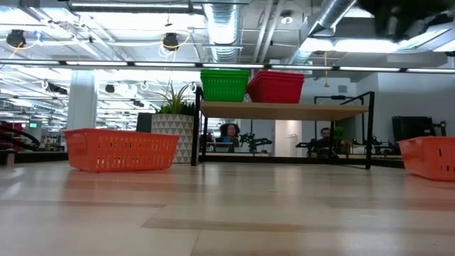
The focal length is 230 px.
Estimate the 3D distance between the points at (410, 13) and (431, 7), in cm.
3.2
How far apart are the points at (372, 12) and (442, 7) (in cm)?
12.0
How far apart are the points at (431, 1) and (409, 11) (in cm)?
5.8
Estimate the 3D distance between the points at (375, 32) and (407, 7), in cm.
8.0
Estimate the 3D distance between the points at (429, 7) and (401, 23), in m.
0.043
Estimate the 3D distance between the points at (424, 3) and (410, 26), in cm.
3.9
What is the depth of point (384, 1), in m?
0.395
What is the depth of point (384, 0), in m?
0.396
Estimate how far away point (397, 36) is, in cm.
42.6
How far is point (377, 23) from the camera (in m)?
0.413
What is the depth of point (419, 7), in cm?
40.1
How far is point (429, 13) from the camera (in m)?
0.444
